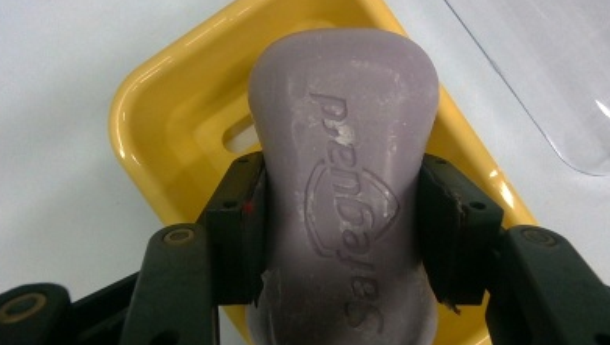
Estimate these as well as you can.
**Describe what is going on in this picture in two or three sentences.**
A black two-fingered gripper has its jaws on either side of a greyish-purple bar of soap with the word Safeguard pressed into it. Under the soap is a yellow plastic dish on a pale surface. Part of a clear, rounded-corner item can be seen at the top right.

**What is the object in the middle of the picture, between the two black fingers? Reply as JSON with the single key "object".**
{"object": "bar of soap"}

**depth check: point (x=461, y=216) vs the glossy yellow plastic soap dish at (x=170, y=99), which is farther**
the glossy yellow plastic soap dish at (x=170, y=99)

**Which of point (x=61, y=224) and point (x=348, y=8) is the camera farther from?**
point (x=61, y=224)

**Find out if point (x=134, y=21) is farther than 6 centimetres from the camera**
yes

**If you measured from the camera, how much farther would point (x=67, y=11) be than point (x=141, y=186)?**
approx. 3.5 centimetres

